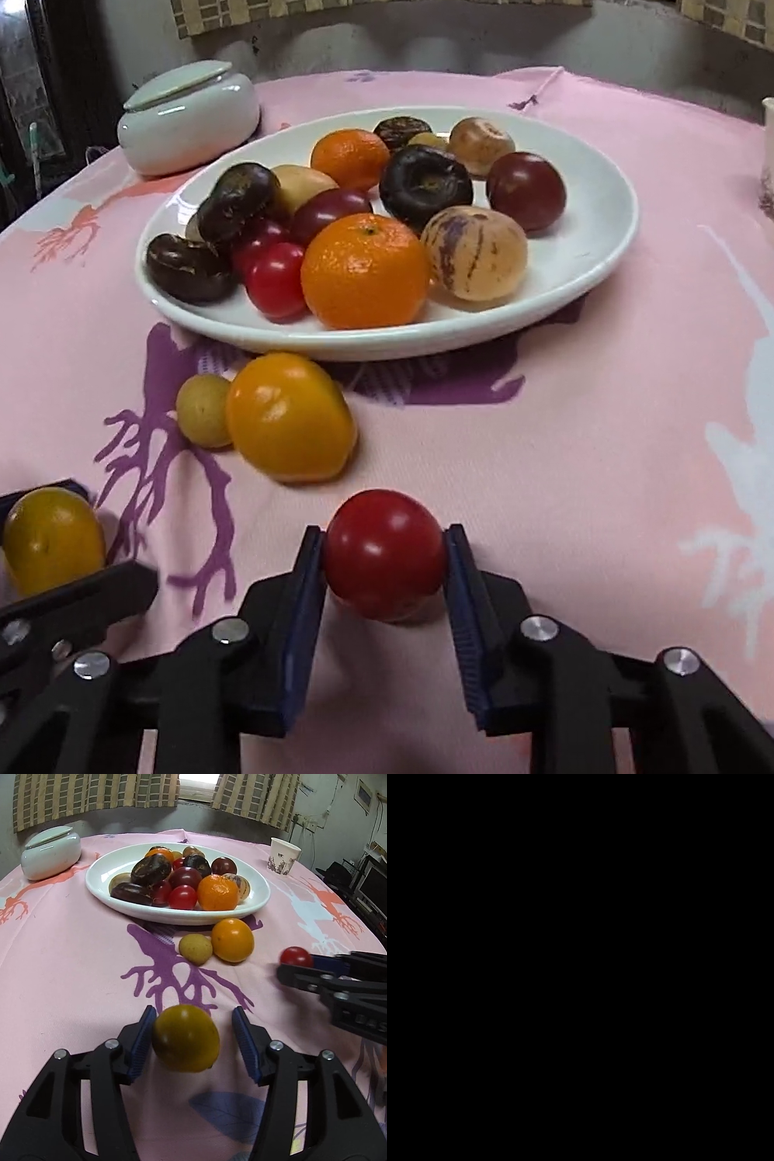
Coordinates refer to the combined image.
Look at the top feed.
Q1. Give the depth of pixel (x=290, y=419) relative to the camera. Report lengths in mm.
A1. 133 mm

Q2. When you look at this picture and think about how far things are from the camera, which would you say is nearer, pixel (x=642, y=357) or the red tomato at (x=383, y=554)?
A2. the red tomato at (x=383, y=554)

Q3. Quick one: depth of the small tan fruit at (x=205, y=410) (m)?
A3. 0.151 m

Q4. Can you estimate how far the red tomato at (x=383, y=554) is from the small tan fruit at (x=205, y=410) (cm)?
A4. 8.3 cm

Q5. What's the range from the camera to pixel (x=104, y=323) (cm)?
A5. 22.8 cm

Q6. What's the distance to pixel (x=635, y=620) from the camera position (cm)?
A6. 10.8 cm

